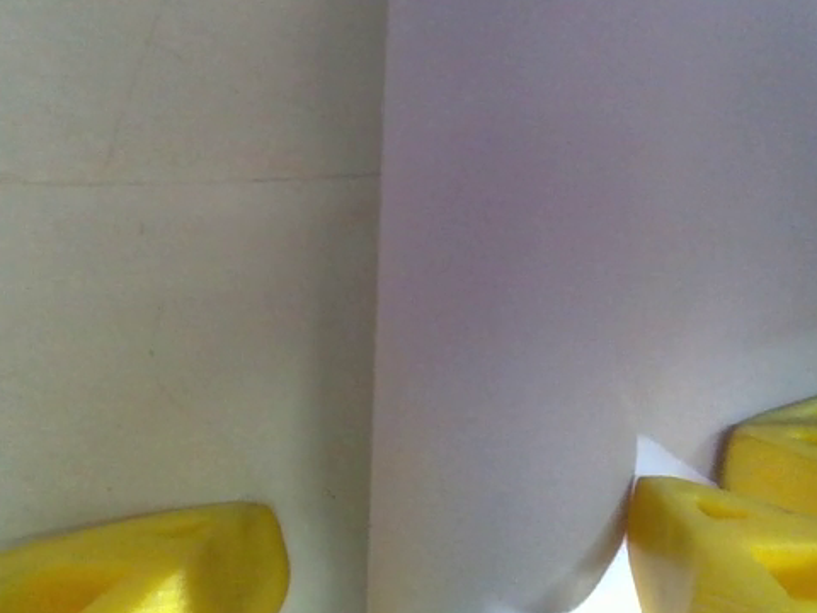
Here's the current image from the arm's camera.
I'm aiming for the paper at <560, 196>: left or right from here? Easy: right.
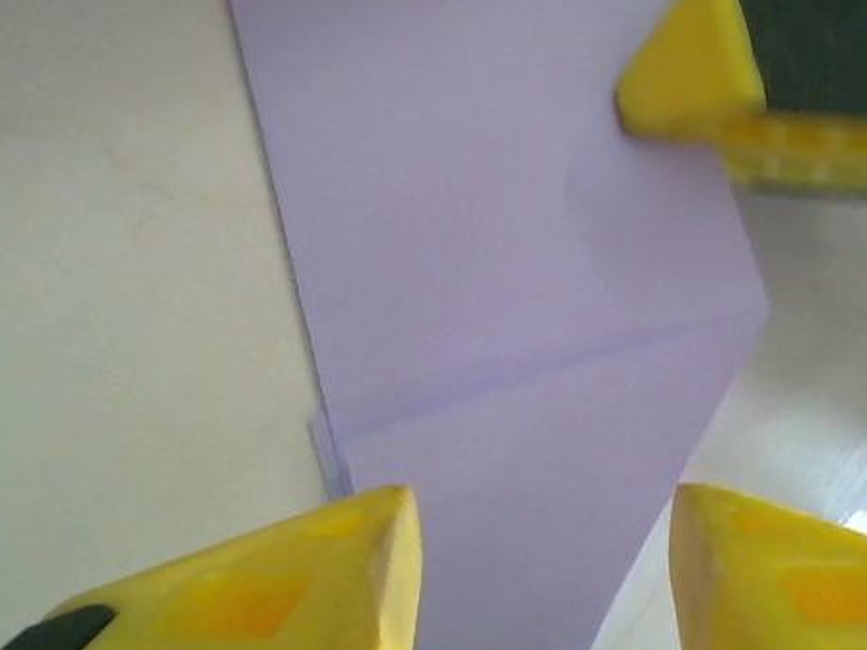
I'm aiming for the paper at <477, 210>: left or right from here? Easy: left.
